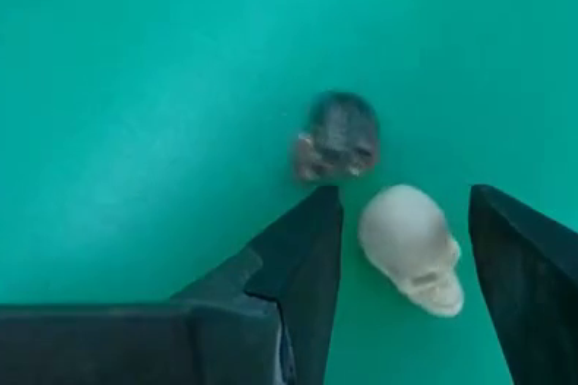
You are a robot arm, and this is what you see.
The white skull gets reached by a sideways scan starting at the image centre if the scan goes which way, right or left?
right

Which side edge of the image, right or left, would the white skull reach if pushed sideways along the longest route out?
left

